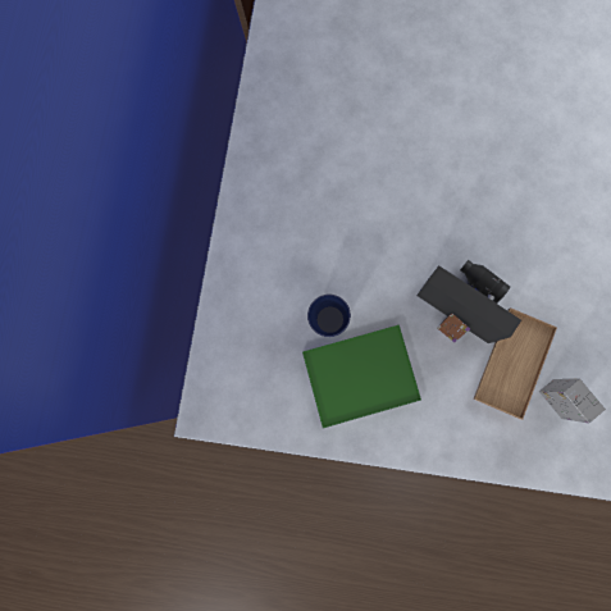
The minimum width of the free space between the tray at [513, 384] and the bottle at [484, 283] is 29 millimeters.
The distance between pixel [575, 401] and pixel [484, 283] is 293 millimeters.
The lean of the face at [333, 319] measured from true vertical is 89 deg.
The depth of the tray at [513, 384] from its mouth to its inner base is 16 millimeters.
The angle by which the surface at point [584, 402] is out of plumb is 89 deg.
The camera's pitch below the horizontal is 81 deg.
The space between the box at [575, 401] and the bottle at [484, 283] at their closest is 200 millimeters.
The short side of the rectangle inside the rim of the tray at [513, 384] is 102 millimeters.
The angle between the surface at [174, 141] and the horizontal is 90 deg.
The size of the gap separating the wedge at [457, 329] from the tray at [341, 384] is 77 millimeters.
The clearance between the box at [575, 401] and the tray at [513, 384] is 15 millimeters.
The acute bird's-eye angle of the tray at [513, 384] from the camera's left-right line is 66 deg.
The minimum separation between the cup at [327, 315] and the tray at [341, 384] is 18 millimeters.
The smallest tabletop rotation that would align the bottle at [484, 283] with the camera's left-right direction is 40 deg.
